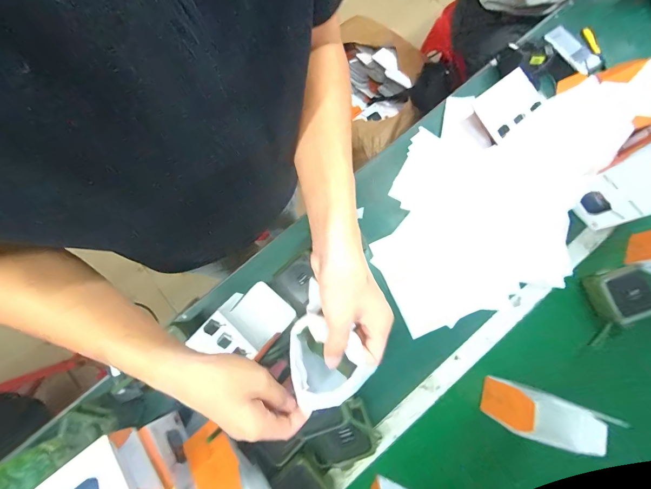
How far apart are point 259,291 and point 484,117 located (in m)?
0.58

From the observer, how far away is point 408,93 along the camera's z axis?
1.12m

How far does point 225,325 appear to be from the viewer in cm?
47.9

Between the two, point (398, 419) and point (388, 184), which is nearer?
point (398, 419)

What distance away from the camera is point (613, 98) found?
20.75 inches

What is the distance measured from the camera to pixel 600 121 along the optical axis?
1.763 feet

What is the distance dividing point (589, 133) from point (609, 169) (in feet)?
0.24

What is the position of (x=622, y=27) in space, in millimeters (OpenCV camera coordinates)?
(765, -559, 785)

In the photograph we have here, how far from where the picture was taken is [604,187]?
54.2cm

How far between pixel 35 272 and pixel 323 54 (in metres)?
0.34

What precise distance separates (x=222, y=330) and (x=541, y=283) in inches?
23.16

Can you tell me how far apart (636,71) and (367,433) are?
743 millimetres

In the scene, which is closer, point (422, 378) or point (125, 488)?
point (125, 488)

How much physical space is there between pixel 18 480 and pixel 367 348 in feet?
1.75

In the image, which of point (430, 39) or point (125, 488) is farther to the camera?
point (430, 39)

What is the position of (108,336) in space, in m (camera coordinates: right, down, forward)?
(-0.201, 0.086, 0.283)

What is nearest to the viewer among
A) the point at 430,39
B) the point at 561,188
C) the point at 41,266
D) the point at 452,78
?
the point at 41,266

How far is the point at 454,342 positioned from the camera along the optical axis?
0.59m

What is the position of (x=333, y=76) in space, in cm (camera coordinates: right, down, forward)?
(0.9, -17.3, 31.3)

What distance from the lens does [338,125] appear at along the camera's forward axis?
0.31 meters

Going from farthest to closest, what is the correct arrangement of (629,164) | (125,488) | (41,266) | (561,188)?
(561,188) > (629,164) > (125,488) > (41,266)

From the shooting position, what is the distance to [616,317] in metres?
0.55

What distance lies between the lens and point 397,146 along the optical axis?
2.202 feet
